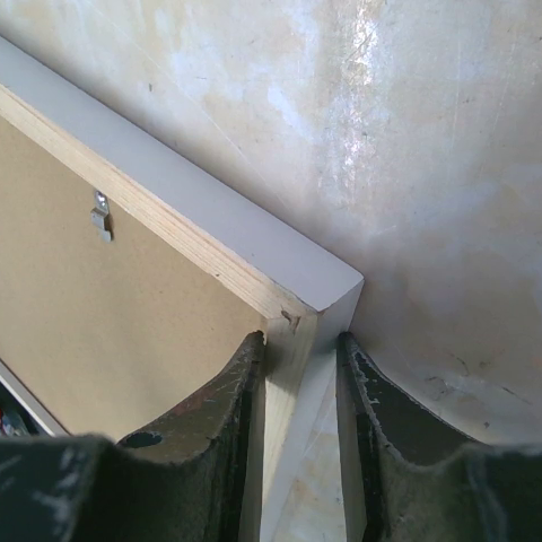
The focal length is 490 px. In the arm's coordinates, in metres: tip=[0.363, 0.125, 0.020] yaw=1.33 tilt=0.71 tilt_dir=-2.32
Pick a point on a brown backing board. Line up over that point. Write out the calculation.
Brown backing board: at (114, 326)
Spot straight below the gripper: (319, 331)
Gap right in the picture ~ -0.116 m
Gap up in the picture ~ -0.048 m
Picture right, in the arm's axes = (cos(yaw), sin(yaw)) = (cos(1.33), sin(1.33)) = (0.238, 0.971)
Picture up, in the arm's axes = (-sin(yaw), cos(yaw)) = (-0.971, 0.238)
Move = gap right * picture right + gap up * picture up = -0.116 * (0.238, 0.971) + (-0.048) * (-0.971, 0.238) = (0.019, -0.124) m
Goal = tip + move = (0.363, 0.125) + (0.019, -0.124) = (0.382, 0.001) m
Distance to move = sqrt(0.019**2 + (-0.124)**2) = 0.125 m
Lined up to begin with (within 0.02 m)? 0.125 >= 0.02, so no
